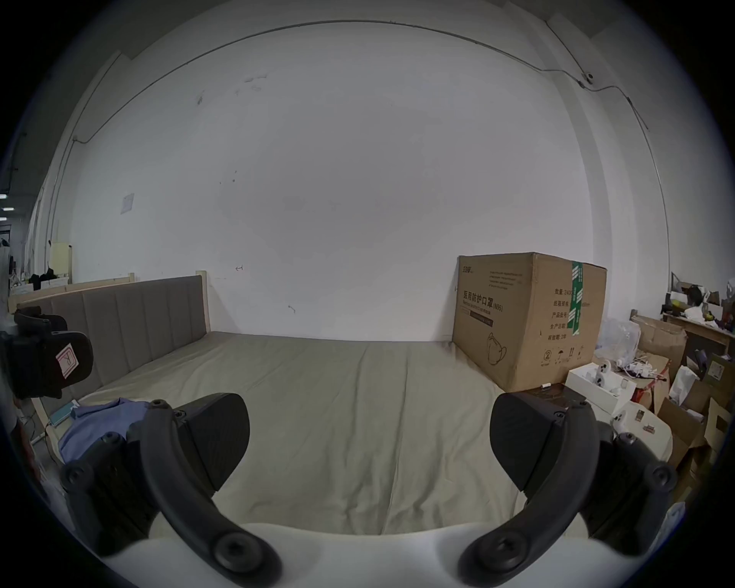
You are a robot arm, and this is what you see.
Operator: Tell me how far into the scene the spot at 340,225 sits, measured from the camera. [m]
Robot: Maybe 1.117 m.
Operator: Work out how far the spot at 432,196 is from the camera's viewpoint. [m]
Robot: The depth is 1.100 m.
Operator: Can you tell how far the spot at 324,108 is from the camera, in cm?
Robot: Approximately 100.7 cm.
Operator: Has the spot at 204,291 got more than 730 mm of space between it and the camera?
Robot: yes
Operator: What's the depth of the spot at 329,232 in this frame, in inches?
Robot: 44.1 in from the camera.
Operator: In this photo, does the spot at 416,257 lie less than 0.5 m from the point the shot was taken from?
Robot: no
